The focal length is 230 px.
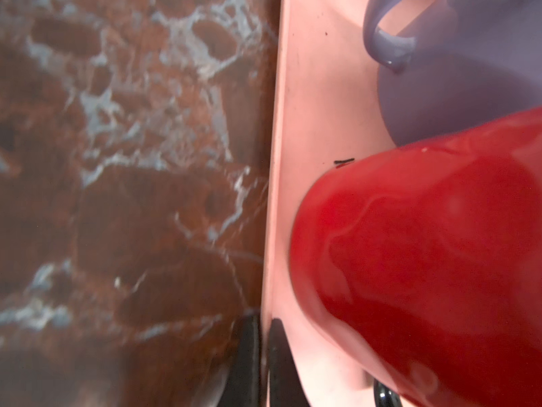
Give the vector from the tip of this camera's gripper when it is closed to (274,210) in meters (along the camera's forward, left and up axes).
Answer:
(0.009, -0.003, 0.048)

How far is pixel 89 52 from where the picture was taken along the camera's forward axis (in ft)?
0.278

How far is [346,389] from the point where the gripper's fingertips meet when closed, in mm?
55

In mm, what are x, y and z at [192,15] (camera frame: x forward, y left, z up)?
(99, 35, 77)

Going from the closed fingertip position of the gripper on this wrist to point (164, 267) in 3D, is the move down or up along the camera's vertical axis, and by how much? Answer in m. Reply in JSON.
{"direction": "up", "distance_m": 0.027}

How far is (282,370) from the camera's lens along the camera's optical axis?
6.7 cm

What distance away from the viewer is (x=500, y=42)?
80 mm

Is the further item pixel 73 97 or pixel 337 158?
pixel 337 158

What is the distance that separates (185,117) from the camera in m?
0.096

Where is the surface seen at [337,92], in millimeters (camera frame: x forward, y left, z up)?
(117, -34, 53)

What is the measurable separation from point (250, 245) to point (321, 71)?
0.088 m

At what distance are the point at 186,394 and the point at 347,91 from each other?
14.7cm

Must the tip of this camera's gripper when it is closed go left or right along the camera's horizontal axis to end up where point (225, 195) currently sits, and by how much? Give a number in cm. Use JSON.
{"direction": "left", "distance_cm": 1.8}

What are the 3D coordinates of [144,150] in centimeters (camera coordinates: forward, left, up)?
(8.9, 5.0, 2.0)

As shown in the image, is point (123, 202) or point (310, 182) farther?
point (310, 182)

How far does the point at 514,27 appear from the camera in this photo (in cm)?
7.6

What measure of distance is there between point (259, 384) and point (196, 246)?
0.052 meters

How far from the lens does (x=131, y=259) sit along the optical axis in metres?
0.085

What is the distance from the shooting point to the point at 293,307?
10.4 cm

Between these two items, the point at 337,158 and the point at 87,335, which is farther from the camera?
the point at 337,158

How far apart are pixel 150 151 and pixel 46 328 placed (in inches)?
2.59

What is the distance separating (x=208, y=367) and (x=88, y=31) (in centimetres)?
13.0

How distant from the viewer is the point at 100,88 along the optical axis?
0.085 metres

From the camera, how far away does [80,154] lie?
0.082m
